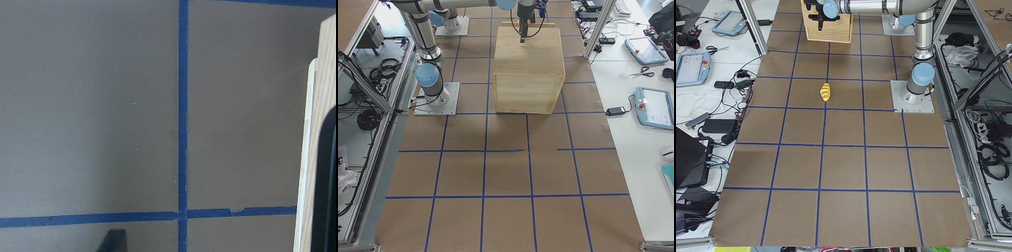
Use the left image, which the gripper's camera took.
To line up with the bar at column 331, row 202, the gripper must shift right.
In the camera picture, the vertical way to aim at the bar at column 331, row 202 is up.
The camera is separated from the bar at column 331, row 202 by 13.3 cm.
